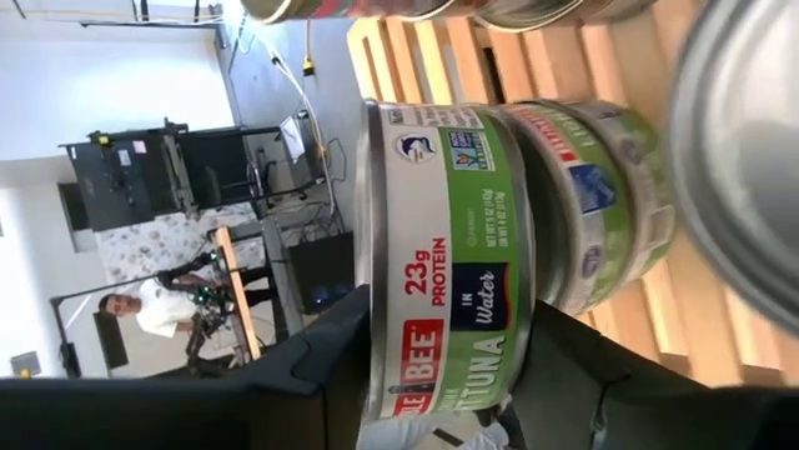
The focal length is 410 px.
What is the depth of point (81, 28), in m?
3.514
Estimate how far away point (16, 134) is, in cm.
325.0
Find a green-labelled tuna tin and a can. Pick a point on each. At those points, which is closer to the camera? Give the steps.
Green-labelled tuna tin: at (601, 225), depth: about 11.1 cm
Can: at (445, 256), depth: about 7.9 cm
Compare the depths: 7.9 < 11.1
Closer to the camera: can
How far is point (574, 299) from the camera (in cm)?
11.3
